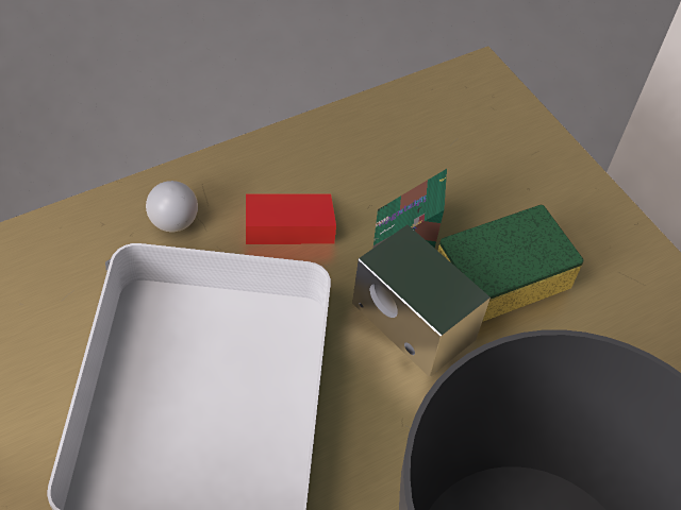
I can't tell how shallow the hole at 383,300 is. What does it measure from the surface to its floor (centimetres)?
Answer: 0.5
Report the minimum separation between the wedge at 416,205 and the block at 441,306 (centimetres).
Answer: 1.6
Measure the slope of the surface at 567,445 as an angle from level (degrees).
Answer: 79
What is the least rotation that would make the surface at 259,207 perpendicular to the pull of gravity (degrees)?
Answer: 24
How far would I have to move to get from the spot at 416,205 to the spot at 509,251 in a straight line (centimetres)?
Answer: 8.0
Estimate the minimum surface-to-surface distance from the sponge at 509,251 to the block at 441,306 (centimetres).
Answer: 0.5
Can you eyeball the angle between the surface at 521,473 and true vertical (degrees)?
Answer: 89
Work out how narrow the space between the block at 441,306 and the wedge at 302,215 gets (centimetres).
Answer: 5.0
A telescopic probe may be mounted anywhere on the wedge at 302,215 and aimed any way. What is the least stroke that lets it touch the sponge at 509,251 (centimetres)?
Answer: 8.0
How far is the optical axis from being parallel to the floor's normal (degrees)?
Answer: 37
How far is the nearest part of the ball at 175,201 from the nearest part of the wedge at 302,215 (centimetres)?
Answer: 3.7
